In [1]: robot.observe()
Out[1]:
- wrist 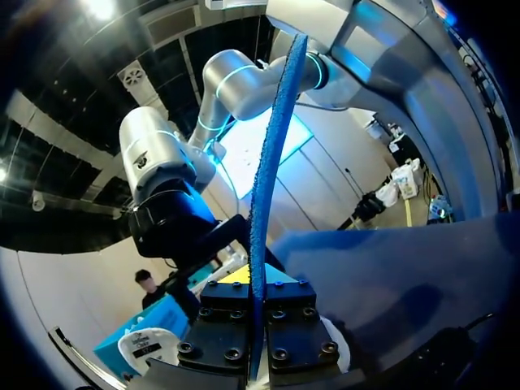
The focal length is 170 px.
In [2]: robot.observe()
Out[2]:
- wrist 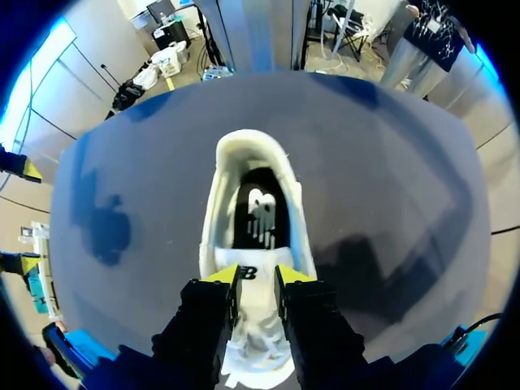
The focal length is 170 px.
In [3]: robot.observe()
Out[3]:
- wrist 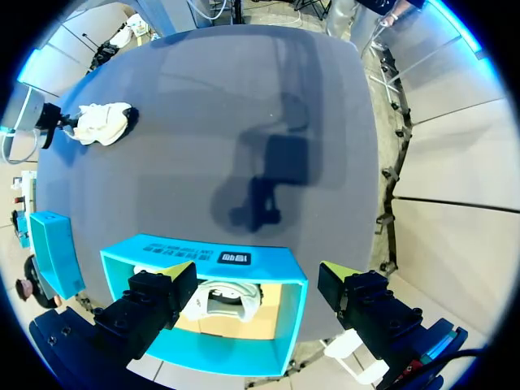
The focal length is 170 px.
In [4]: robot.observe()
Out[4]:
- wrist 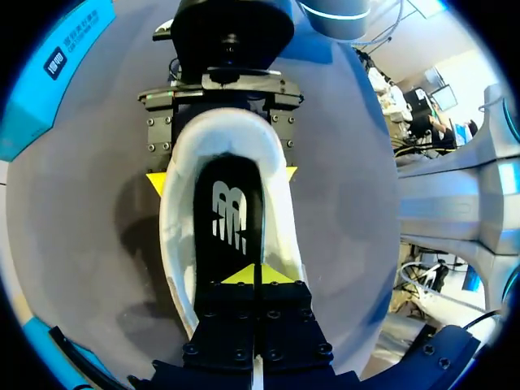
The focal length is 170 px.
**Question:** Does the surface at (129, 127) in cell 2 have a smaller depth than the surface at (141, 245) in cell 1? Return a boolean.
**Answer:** False

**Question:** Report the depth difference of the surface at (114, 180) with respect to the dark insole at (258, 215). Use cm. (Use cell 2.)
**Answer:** 8.2 cm

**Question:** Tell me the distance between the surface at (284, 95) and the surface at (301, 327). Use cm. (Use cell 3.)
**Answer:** 60.9 cm

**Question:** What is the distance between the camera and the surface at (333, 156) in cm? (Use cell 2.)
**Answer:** 21.9 cm

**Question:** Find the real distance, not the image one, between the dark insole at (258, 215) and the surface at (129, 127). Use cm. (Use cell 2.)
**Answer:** 35.6 cm

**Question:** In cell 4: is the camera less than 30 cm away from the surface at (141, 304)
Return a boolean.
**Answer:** True

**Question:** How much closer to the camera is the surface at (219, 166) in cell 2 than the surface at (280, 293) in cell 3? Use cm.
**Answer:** 23.9 cm

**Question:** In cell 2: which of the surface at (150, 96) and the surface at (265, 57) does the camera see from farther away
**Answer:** The surface at (150, 96)

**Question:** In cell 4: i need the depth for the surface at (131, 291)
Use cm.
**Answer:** 13.9 cm

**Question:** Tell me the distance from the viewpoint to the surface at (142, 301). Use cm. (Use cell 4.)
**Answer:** 14.2 cm

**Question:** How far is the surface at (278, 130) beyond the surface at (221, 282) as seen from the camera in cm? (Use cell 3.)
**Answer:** 7.9 cm

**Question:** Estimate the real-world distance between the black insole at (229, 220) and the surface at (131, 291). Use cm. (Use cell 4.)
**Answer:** 15.7 cm

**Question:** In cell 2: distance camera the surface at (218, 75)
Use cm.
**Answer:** 79.5 cm

